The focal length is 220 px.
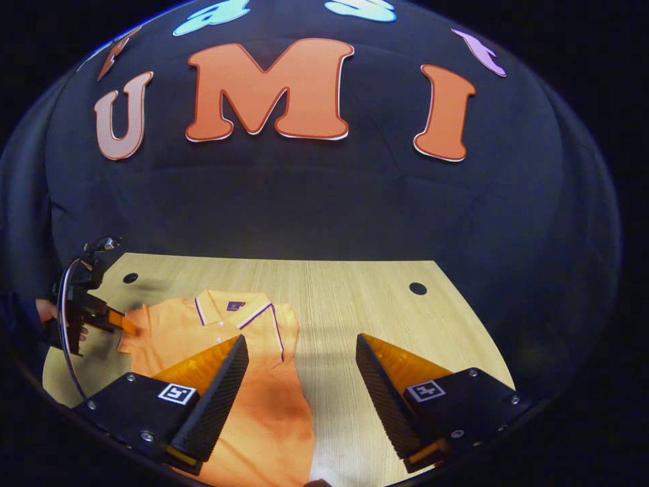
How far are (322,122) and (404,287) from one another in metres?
0.52

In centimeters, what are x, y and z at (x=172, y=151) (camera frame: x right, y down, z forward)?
(-37.2, -27.1, 40.0)

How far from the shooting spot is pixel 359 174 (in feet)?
1.62

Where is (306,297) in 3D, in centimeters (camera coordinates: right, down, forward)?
(-4.2, 15.0, 51.4)

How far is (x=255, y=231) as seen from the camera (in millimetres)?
581

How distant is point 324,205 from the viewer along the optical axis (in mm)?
546

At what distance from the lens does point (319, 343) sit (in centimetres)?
39.0

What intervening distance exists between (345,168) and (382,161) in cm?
9.1

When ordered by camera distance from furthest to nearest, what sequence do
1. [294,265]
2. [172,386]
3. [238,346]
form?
[294,265] > [238,346] > [172,386]

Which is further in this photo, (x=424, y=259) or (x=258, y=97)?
(x=424, y=259)

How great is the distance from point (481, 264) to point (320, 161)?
76.0 centimetres

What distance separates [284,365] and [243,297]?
223 mm

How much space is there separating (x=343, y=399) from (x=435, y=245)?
57.7 cm

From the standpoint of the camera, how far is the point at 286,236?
59.9 cm

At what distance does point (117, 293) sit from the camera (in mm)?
387

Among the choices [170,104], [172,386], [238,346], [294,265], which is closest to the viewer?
[172,386]

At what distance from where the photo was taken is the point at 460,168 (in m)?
0.48

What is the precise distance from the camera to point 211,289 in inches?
19.55

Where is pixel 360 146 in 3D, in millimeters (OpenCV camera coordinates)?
(89, -250, 449)

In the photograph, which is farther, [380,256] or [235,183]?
[380,256]

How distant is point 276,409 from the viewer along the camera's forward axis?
239 mm

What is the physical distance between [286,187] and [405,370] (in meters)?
0.49

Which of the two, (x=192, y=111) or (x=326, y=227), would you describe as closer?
(x=192, y=111)
